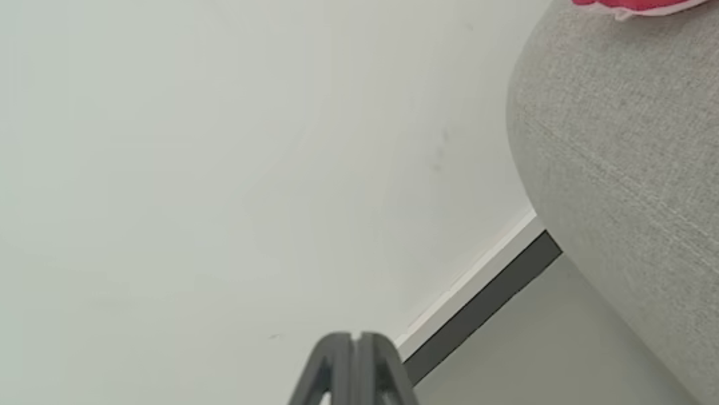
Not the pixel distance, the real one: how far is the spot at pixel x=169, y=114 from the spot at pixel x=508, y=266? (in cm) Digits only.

41.2

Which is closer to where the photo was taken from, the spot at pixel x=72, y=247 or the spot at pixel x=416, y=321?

spot at pixel x=72, y=247

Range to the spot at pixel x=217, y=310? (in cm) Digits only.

73.1

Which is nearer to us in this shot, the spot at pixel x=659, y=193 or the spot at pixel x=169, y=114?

spot at pixel x=659, y=193

